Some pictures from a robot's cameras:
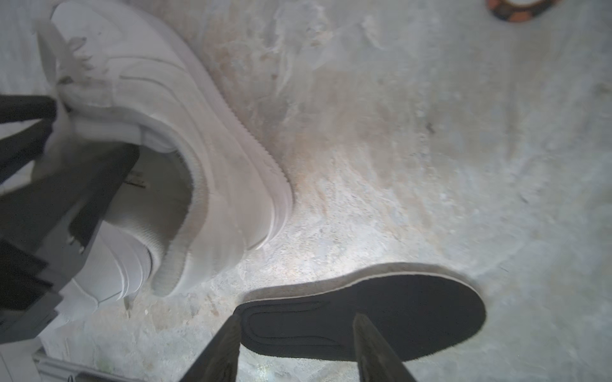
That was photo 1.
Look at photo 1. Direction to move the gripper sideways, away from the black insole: left.
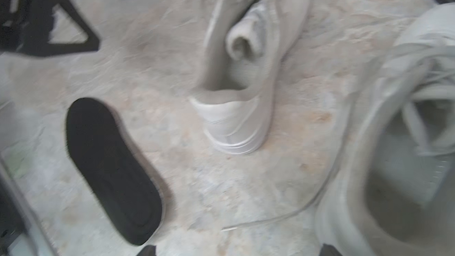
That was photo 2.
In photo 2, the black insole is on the left.
